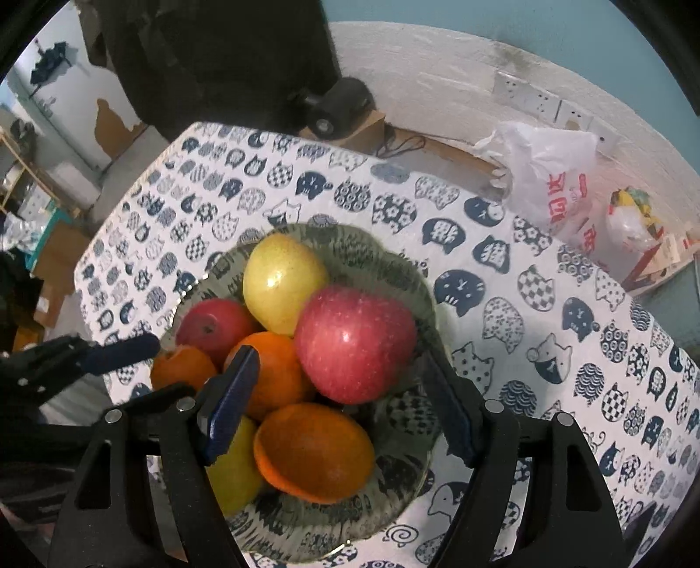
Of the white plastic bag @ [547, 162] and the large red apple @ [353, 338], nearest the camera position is the large red apple.
